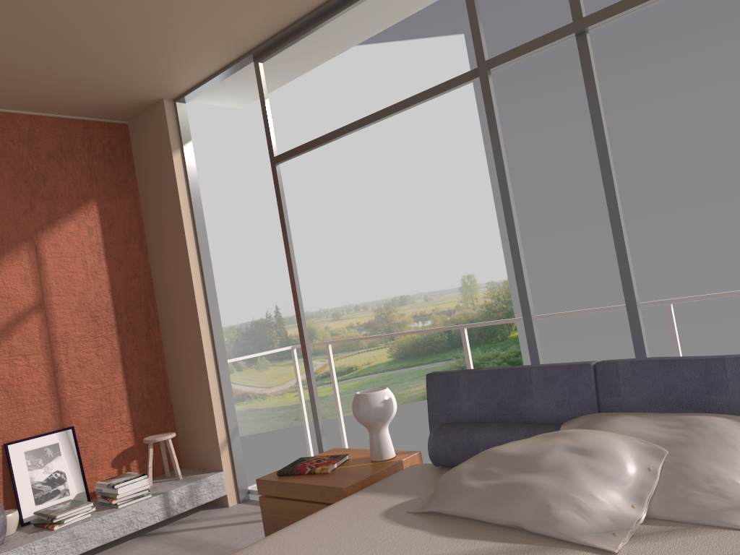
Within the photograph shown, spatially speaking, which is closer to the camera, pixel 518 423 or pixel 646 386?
pixel 646 386

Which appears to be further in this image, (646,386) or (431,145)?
(431,145)

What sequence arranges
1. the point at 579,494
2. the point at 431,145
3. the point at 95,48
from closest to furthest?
1. the point at 579,494
2. the point at 95,48
3. the point at 431,145

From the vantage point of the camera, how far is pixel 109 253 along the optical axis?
504 cm

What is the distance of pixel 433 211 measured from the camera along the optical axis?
74.4 ft

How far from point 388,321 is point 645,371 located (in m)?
19.9

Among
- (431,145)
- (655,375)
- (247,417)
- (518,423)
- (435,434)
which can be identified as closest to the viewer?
(655,375)

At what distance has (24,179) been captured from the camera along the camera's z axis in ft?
15.3

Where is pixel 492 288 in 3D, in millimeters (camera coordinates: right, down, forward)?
(4358, 399, 22803)

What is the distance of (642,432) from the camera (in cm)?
211

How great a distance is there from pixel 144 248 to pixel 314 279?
16679 millimetres

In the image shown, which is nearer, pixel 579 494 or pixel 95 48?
pixel 579 494

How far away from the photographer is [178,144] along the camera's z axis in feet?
16.3

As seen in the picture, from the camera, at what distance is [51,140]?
15.9 ft

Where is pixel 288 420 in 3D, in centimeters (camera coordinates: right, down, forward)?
(-273, 480, 2154)

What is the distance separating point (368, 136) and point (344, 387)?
28.8ft

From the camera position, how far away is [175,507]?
451 centimetres

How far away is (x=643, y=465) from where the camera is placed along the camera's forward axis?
1976 mm

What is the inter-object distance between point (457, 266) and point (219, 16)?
19335 mm

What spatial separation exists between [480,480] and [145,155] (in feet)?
13.4

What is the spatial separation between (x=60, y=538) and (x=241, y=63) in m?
3.30

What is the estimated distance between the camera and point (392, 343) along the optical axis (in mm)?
22181

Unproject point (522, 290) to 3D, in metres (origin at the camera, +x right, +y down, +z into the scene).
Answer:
(0.75, 0.06, 3.15)
